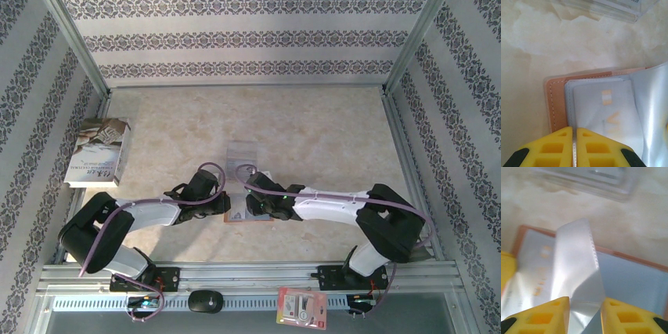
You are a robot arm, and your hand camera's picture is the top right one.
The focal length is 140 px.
- I need to line up with the pale credit card seen at (611,111). How far sideways, in centimeters? Use a full sentence.
- Compared with the fingertips, the pale credit card seen at (611,111) sits off to the side by 2.9 centimeters right.
- How far back from the lens is the pale credit card seen at (611,111), in centimeters? Use a full sentence.
- Seen from the camera, the pale credit card seen at (611,111) lies at a depth of 10.7 centimeters.
- Vertical misalignment, gripper frame, to the pale credit card seen at (611,111): how much and which way, in centimeters? Use a full sentence.
- In the end effector frame, the vertical misalignment between the approach axis and the pale credit card seen at (611,111) is 0.6 centimeters up.
